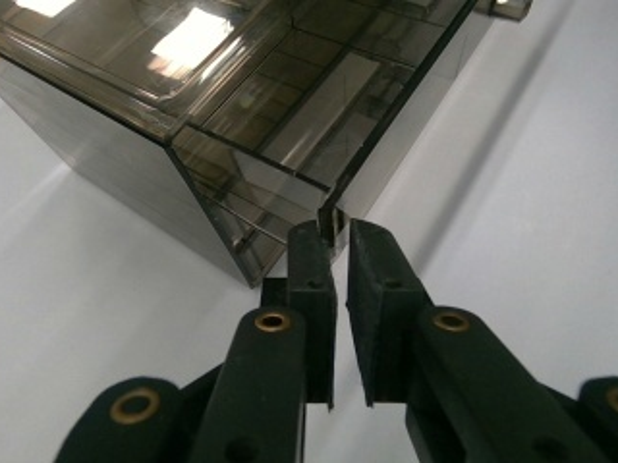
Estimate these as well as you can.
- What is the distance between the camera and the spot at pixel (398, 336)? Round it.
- 8 centimetres
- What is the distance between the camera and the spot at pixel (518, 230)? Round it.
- 19 centimetres
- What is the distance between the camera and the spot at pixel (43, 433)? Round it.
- 17 centimetres
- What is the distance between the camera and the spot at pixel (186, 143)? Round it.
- 10 centimetres
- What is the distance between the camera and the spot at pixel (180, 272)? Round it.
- 20 centimetres
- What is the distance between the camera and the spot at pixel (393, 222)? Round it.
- 20 centimetres
